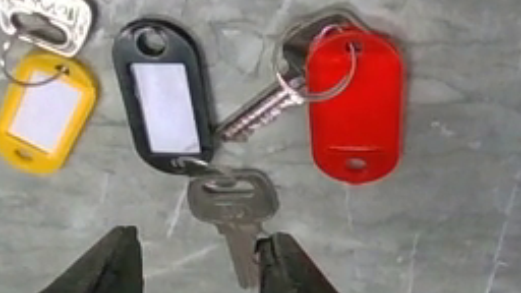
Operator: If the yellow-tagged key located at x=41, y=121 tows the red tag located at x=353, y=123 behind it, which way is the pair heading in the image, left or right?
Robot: Left.
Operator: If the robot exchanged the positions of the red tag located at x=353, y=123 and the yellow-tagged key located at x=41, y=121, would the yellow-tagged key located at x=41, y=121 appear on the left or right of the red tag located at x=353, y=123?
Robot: Right.
